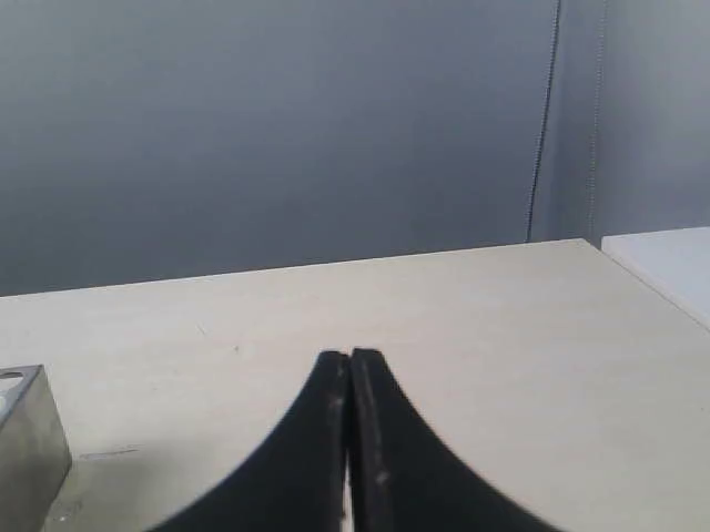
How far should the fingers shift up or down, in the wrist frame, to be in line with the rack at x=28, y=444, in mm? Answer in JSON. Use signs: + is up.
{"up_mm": -168}

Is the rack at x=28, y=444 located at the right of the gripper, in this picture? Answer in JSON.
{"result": false}

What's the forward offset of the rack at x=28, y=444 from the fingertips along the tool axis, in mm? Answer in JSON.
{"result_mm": 181}

